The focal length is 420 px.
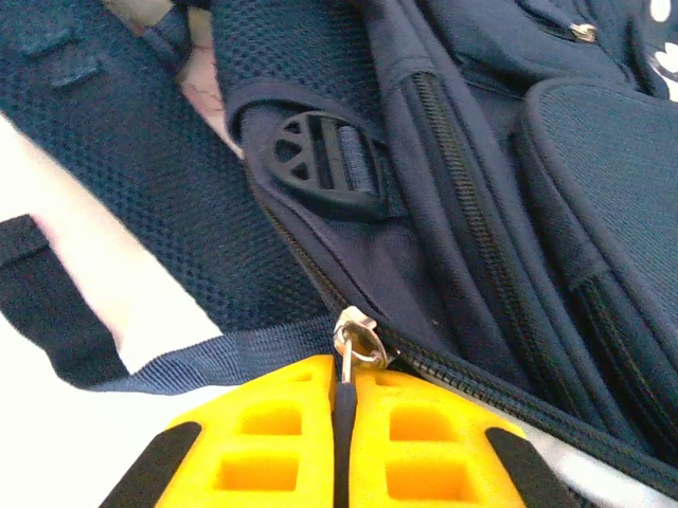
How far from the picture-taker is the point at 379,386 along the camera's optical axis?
0.077m

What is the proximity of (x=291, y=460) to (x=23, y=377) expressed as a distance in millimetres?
137

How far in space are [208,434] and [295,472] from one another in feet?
0.047

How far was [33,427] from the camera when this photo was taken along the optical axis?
143mm

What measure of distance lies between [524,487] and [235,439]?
4.0cm

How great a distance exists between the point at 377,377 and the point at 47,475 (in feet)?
0.441

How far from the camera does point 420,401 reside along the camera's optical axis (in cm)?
7.1

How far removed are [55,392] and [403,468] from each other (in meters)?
0.143

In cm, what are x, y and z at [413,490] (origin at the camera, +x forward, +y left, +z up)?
(6.1, -1.1, -3.5)

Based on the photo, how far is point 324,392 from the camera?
74 mm

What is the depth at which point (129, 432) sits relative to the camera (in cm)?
15.2

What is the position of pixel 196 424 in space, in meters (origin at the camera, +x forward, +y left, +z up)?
(0.064, 0.022, -0.027)

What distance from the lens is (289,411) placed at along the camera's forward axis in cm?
7.1

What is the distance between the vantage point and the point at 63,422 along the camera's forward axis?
14.6 cm

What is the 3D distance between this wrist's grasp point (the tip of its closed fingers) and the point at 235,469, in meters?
0.039

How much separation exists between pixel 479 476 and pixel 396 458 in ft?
0.036

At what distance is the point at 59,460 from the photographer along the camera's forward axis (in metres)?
0.144

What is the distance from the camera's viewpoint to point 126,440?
0.497 ft

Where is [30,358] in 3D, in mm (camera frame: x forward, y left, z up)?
(146, 110, -38)

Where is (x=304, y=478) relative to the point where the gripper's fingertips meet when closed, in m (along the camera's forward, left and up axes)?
(-0.043, 0.005, 0.001)
